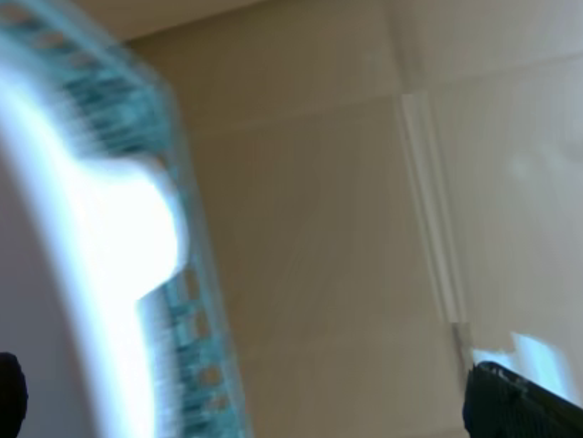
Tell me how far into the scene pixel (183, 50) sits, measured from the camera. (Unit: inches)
29.1
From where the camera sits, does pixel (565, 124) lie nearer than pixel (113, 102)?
no
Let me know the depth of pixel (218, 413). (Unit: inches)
21.9
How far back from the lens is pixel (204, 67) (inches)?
29.2
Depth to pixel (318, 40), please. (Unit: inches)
29.3
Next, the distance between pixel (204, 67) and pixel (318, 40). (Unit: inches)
7.4
